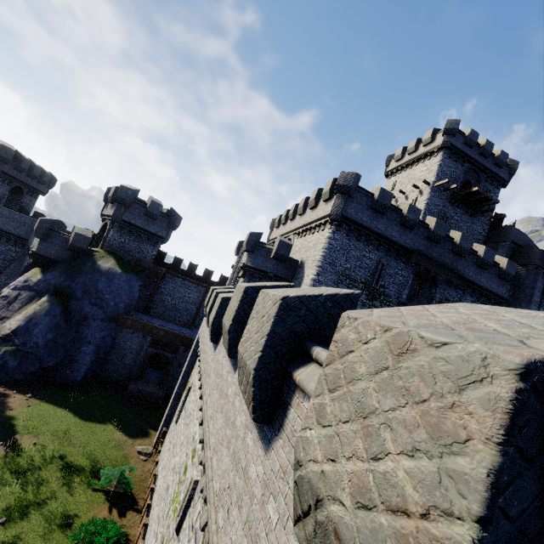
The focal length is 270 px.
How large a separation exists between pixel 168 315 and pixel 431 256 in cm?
2827

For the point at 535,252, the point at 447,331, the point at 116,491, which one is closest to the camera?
the point at 447,331

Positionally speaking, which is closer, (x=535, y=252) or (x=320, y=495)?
(x=320, y=495)

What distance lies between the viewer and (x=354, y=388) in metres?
1.80

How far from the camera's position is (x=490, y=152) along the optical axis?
3231 cm

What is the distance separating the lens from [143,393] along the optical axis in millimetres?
23344

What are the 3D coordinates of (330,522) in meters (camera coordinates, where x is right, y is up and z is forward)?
(0.34, -1.47, 1.60)

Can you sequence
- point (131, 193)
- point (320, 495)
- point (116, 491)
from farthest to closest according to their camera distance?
point (131, 193), point (116, 491), point (320, 495)

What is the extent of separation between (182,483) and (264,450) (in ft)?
26.0

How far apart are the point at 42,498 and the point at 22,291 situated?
1663cm

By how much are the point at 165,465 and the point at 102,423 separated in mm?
7709

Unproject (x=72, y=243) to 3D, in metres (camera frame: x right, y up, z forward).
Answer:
(-18.08, 2.58, 24.67)

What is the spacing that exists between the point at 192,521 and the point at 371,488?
7.82 metres

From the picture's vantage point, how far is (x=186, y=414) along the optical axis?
13805mm

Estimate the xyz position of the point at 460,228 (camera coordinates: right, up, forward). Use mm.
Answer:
(22345, 5195, 32281)

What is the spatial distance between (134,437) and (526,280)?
37979mm

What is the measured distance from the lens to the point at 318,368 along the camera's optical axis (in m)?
3.39

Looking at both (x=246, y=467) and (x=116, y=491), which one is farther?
(x=116, y=491)

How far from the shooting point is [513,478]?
0.99 metres

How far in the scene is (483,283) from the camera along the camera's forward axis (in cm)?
2533

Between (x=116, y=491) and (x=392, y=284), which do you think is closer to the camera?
(x=116, y=491)

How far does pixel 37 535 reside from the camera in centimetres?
1088

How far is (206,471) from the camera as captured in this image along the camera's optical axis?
19.3 ft
